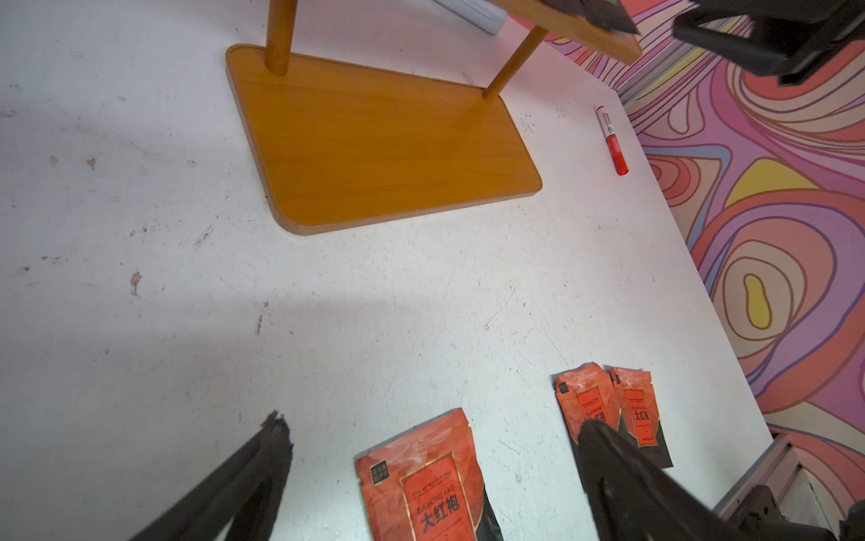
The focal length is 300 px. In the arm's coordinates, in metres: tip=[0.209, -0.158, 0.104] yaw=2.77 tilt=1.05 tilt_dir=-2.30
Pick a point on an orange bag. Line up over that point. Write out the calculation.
Orange bag: pixel (425, 492)
Where the gripper would land: (343, 435)
Offset right in the picture ~ 0.051 m
Offset up in the picture ~ -0.028 m
Picture right, in the arm's axes = (cos(yaw), sin(yaw)) = (cos(2.77), sin(2.77)) = (-0.932, 0.363)
Picture up, in the arm's axes = (-sin(yaw), cos(yaw)) = (-0.363, -0.932)
Move = offset right * picture right + offset up * picture up = 0.051 * (-0.932, 0.363) + (-0.028) * (-0.363, -0.932) = (-0.037, 0.045) m
New position = tip + move = (0.209, -0.158) + (-0.037, 0.045) = (0.172, -0.113) m
Distance to move = sqrt((-0.037)**2 + 0.045**2) = 0.058 m
Already lined up (within 0.02 m)? 0.058 >= 0.02, so no
